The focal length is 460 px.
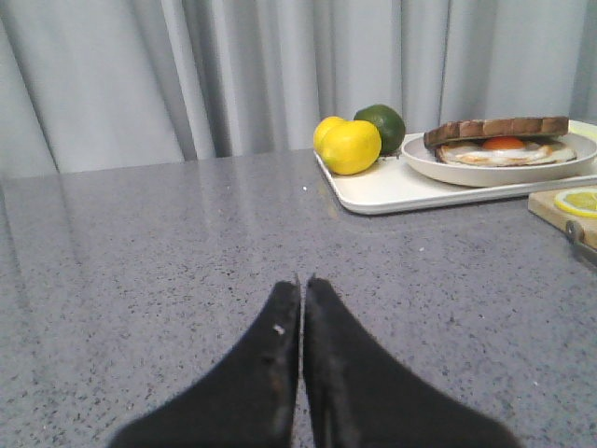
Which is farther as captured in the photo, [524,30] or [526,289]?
[524,30]

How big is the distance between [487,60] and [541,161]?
0.339m

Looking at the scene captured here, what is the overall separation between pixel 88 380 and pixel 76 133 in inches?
20.80

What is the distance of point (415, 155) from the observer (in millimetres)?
561

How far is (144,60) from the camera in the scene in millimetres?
661

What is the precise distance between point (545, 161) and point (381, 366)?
18.27 inches

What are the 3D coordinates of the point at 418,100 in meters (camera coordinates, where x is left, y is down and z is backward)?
(-0.186, -0.161, -0.718)

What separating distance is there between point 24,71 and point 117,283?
1.502ft

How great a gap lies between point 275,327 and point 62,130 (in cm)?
69.9

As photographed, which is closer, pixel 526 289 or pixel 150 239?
pixel 526 289

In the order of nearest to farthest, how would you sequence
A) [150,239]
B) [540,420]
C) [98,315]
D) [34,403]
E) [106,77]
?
[540,420]
[34,403]
[98,315]
[150,239]
[106,77]

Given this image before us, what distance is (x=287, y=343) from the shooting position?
0.298ft

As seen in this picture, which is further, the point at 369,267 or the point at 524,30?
the point at 524,30

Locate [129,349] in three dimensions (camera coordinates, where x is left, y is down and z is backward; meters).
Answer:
(0.101, 0.087, -0.273)

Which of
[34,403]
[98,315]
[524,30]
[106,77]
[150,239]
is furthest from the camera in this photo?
[524,30]

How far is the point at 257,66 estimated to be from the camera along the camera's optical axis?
0.715 m

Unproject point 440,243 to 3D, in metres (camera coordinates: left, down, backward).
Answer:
(-0.112, 0.031, -0.362)

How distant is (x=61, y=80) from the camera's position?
0.659 m

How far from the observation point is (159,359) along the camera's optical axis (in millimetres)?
261

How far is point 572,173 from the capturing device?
442 millimetres

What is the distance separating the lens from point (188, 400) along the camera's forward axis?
6.7 centimetres

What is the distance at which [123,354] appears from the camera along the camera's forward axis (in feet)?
0.884

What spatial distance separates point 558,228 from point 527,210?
0.150 feet
